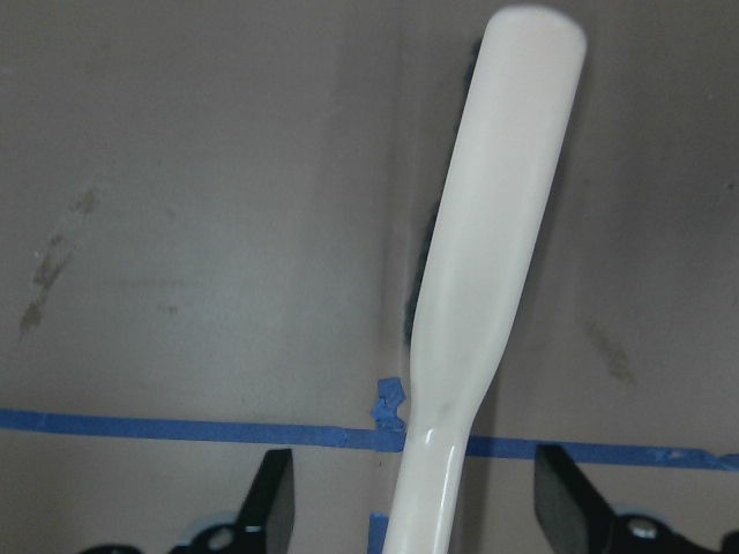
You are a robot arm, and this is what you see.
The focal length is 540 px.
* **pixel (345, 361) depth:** 0.25 m
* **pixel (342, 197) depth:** 0.25 m
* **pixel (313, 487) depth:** 0.26 m
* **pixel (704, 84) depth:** 0.24 m
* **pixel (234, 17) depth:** 0.24 m
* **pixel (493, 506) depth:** 0.26 m
